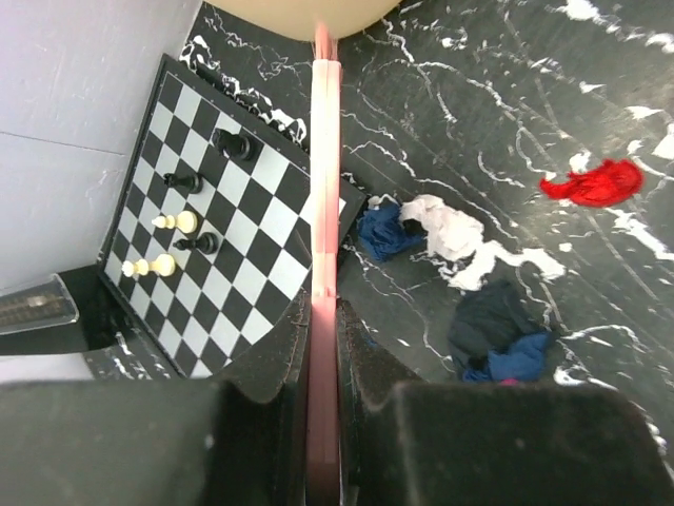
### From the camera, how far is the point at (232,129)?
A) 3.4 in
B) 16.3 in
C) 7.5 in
B

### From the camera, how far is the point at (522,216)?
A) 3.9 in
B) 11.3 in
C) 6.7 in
B

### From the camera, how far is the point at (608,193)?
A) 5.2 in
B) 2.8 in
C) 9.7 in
C

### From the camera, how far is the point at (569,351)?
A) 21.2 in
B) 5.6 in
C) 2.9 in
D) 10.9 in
D

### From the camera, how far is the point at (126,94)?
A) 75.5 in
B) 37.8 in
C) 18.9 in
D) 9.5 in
C

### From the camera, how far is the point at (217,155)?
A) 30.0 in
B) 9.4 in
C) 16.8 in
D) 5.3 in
C

